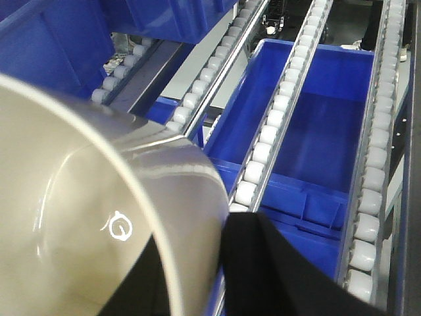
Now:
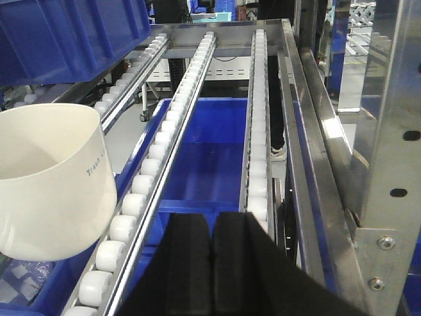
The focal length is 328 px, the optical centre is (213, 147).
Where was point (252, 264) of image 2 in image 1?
on the gripper
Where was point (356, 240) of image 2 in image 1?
out of view
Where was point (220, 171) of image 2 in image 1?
[312, 130]
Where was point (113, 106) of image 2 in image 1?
[218, 72]
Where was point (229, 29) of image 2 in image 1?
out of view
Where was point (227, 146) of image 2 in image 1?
[325, 100]
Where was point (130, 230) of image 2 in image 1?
hidden
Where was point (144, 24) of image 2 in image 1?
out of view
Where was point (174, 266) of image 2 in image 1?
on the gripper
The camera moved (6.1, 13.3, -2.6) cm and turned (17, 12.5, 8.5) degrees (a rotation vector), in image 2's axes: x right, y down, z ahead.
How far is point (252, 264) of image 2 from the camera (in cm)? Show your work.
Same point in image 1: it moves with the camera, so can't triangulate
Estimated depth ≈ 8.7 cm
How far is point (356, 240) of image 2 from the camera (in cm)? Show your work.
Same point in image 1: out of view, so can't triangulate
Estimated depth ≈ 28.8 cm
